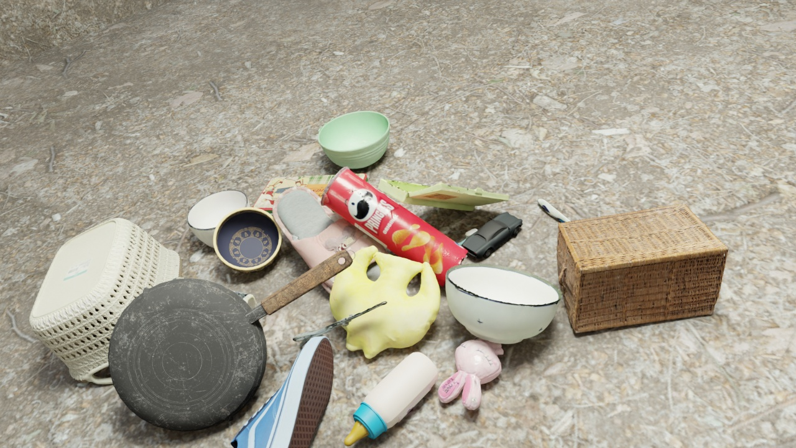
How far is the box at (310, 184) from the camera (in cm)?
107.7
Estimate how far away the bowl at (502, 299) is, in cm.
76.5
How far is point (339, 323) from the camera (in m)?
0.784
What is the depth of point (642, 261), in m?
0.715
